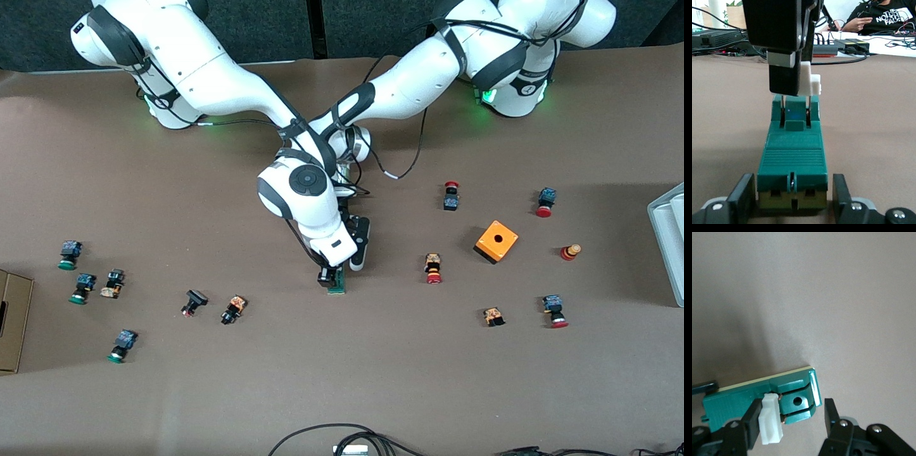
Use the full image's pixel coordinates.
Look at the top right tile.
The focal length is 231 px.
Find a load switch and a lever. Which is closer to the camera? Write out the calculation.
Load switch: at (792, 156), depth ≈ 15.6 cm
Lever: at (811, 81), depth ≈ 19.5 cm
Depths: 15.6 < 19.5
Answer: load switch
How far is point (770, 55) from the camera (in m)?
0.150
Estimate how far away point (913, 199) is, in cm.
15.9
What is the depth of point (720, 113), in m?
0.295
